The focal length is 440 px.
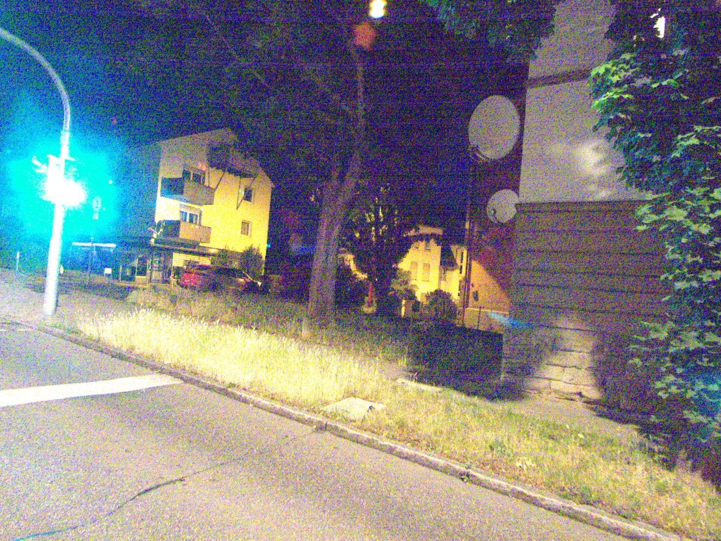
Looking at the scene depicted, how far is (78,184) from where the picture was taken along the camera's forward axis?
9.24 metres

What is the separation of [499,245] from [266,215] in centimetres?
2291

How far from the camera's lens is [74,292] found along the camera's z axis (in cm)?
1363

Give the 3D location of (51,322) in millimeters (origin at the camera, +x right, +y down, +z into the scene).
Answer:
(-5833, 950, 8281)

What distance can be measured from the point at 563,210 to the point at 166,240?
28.2 metres

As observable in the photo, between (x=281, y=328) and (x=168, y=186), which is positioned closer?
(x=281, y=328)

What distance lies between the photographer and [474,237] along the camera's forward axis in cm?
2257

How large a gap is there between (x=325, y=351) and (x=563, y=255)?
4.60m

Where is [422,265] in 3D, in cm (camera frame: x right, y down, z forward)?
(583, -42, 4205)

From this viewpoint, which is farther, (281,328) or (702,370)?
(281,328)

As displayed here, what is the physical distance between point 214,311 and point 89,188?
2773 cm

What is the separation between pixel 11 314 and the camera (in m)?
8.94

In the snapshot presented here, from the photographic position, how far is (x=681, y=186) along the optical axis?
13.7ft

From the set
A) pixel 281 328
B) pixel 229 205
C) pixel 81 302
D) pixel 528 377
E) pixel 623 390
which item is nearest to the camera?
pixel 623 390

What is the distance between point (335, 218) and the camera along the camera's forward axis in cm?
1200

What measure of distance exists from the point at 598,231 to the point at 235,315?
27.1 feet

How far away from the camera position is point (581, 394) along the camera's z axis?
6721 millimetres

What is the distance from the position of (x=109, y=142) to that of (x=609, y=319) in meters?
36.8

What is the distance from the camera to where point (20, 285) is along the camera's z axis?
13800 mm

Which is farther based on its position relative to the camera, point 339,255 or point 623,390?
point 339,255

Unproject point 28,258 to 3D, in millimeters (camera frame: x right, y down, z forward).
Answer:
(-18512, -640, 24485)

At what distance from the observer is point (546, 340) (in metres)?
6.99

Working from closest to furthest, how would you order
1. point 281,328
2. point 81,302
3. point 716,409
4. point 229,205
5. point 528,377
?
1. point 716,409
2. point 528,377
3. point 281,328
4. point 81,302
5. point 229,205
